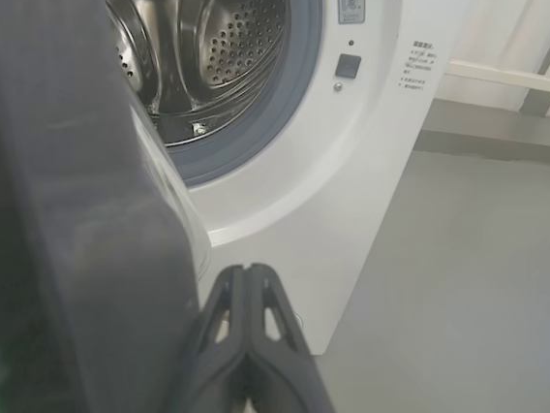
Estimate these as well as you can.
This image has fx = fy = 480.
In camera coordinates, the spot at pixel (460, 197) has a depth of 121.5 centimetres.
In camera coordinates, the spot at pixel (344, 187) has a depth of 52.0 centimetres.
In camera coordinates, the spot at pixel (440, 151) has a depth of 141.8 centimetres.
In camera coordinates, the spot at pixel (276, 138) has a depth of 48.8 centimetres.
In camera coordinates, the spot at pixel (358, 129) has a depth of 48.2 centimetres.
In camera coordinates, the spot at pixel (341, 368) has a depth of 72.4 centimetres.
